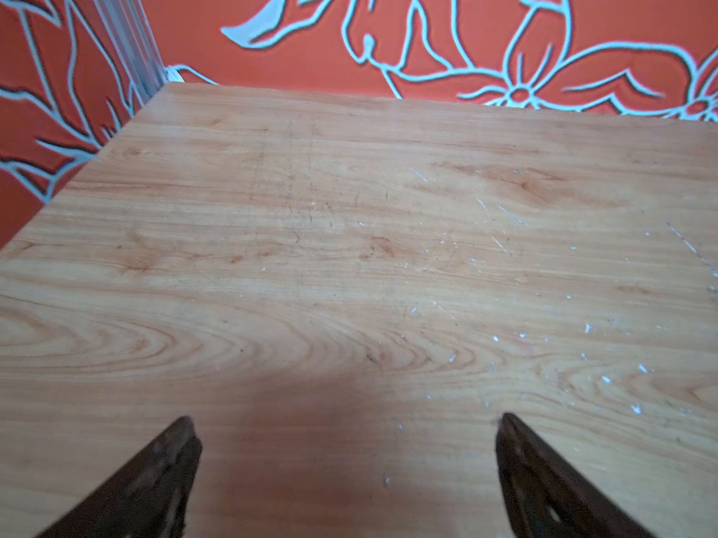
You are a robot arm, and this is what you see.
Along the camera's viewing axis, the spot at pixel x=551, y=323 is 0.213 m out.
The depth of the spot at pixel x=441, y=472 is 0.158 m.
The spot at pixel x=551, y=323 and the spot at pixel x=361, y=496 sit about 0.159 m from each other.
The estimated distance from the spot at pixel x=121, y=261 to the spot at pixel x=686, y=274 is 0.431 m.
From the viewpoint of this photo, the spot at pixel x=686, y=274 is 0.247 m away.
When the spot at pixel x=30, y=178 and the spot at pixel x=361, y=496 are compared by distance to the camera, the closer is the spot at pixel x=361, y=496.
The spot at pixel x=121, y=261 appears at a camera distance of 0.217 m.
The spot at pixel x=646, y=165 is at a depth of 0.332 m.
